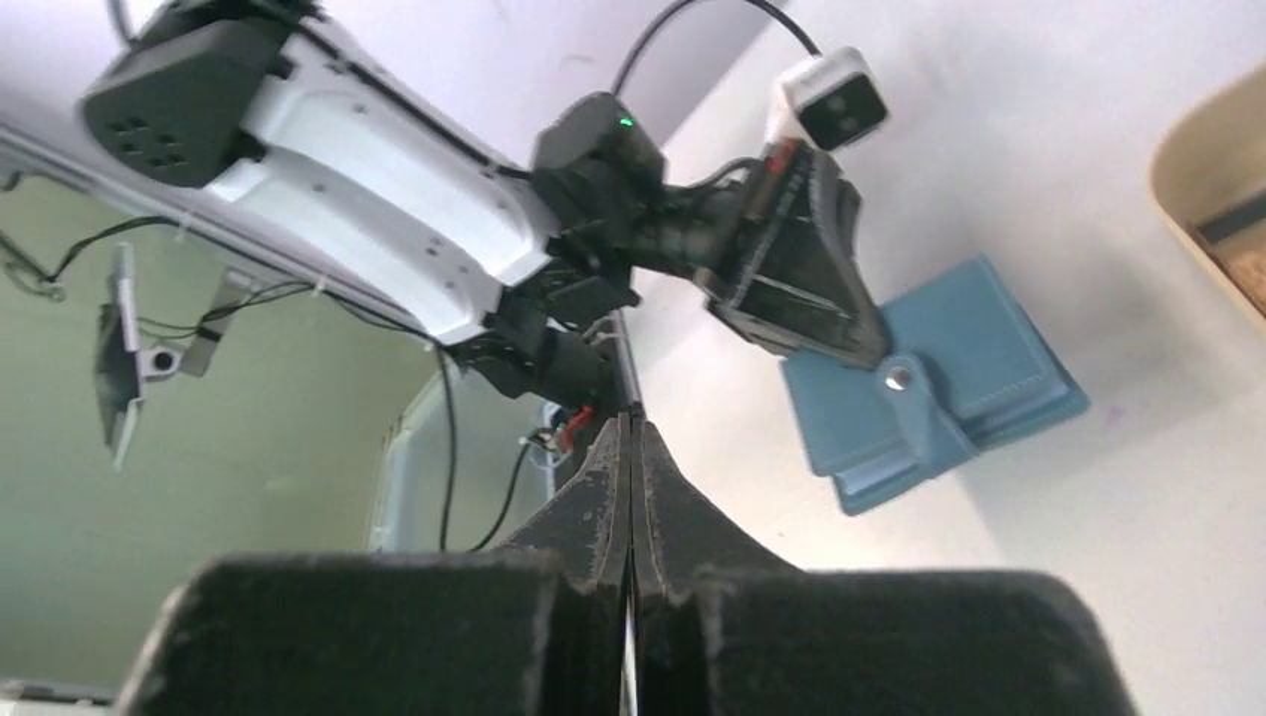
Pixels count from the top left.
the card holder breadth: 10.1 centimetres.
the card holder distance from viewpoint: 25.1 centimetres.
camera-to-beige tray distance: 25.7 centimetres.
